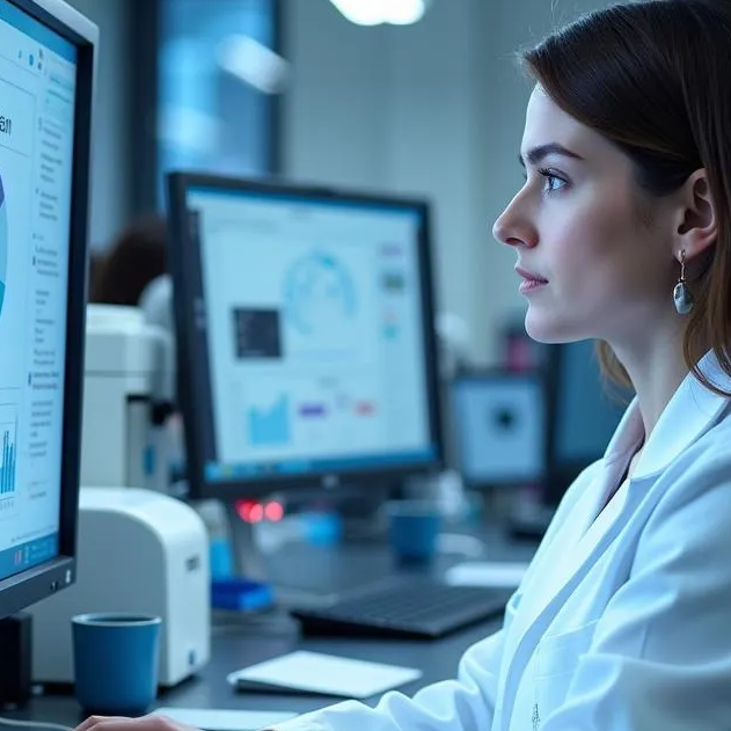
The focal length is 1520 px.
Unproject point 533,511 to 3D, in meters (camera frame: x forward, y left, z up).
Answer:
(3.26, -0.36, -0.32)

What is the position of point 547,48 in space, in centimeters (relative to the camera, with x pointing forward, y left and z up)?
(121, -14, 25)

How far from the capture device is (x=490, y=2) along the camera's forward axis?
5859mm

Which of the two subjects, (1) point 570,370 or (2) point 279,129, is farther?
(2) point 279,129

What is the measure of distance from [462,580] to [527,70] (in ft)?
3.79

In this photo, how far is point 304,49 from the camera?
5885mm

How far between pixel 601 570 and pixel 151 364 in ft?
2.88

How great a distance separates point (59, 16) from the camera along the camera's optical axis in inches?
47.3

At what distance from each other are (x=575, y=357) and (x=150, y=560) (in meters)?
1.69

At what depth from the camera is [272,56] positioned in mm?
6273

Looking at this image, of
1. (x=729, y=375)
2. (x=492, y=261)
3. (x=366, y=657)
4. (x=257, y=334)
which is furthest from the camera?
(x=492, y=261)

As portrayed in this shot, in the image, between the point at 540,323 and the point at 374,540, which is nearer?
the point at 540,323

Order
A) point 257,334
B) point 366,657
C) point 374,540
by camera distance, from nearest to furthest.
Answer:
1. point 366,657
2. point 257,334
3. point 374,540

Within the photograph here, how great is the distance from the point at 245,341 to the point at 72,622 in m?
0.66

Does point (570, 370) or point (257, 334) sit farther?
point (570, 370)

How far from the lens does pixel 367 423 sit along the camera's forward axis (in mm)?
2207

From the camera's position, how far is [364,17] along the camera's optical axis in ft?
13.3

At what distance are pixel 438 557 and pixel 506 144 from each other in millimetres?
3490

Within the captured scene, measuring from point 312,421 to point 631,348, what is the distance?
0.90 meters

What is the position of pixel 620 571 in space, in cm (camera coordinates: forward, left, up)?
(106, -18, -15)

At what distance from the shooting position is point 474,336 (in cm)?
589

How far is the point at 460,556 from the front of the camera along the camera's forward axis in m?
2.58

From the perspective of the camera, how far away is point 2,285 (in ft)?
3.60
